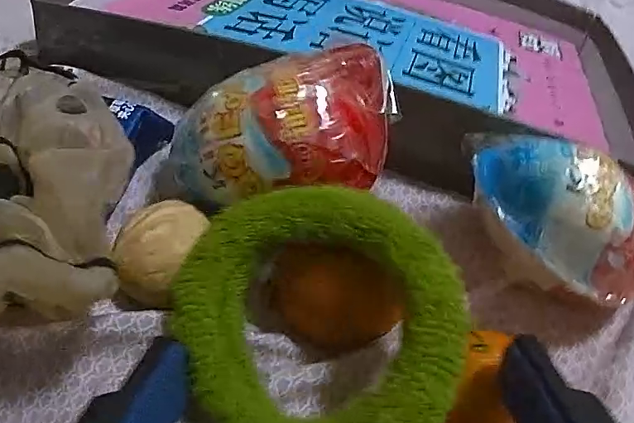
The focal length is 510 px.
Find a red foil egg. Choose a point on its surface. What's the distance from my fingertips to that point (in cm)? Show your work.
Where the fingertips would meet: at (351, 348), depth ~ 12.9 cm
Red foil egg: at (293, 125), depth ~ 13.8 cm
Forward = object depth - fingertip depth = 13.8 - 12.9 = 0.9 cm
Right of the fingertips ~ -1.6 cm
Down from the fingertips ~ -5.9 cm
Straight-line distance = sqrt(forward**2 + right**2 + down**2) = sqrt(0.9**2 + (-1.6)**2 + (-5.9)**2) = 6.2 cm
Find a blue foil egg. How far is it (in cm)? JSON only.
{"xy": [566, 217], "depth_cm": 13.9}
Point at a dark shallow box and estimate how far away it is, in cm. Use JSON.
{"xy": [121, 42], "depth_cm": 19.7}
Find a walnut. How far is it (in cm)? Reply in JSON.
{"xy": [160, 251], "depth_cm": 13.5}
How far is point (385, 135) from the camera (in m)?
0.16
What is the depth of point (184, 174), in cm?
14.8
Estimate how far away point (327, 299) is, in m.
0.13
